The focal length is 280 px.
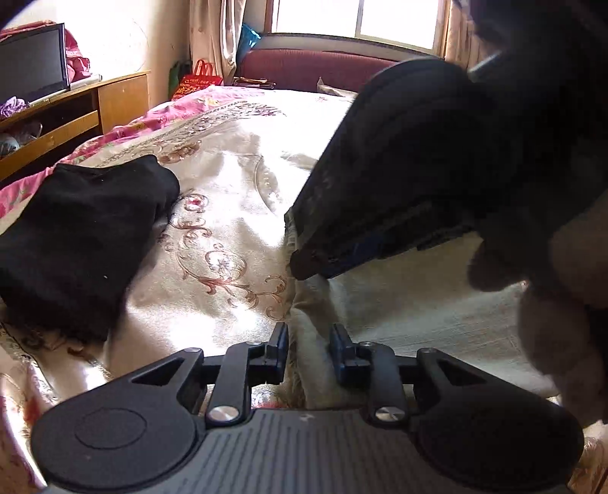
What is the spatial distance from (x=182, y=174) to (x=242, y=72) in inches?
79.74

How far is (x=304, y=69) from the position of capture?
5.768 feet

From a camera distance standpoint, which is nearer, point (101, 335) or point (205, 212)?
point (101, 335)

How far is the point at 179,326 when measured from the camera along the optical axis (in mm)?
180

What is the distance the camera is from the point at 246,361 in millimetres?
90

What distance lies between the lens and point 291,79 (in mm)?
1801

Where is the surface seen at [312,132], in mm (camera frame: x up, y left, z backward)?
(270, -12, -537)

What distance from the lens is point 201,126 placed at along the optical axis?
57.9 centimetres

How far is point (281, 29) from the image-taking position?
175.5 cm

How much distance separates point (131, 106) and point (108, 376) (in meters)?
1.39

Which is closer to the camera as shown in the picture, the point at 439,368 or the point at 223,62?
the point at 439,368

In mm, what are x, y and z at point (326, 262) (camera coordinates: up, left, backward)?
(1, -8, -118)

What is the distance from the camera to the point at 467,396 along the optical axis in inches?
2.39

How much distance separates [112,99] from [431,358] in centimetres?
143.2

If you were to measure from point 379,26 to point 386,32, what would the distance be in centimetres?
8.1

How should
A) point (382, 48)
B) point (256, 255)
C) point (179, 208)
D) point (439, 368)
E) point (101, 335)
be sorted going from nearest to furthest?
point (439, 368), point (101, 335), point (256, 255), point (179, 208), point (382, 48)

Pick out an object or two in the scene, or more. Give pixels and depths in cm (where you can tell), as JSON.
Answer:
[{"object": "folded black garment", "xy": [81, 243], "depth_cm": 19.2}, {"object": "olive pants", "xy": [418, 315]}, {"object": "shiny floral bedspread", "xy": [228, 213], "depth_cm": 28.8}]

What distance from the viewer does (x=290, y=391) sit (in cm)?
13.5
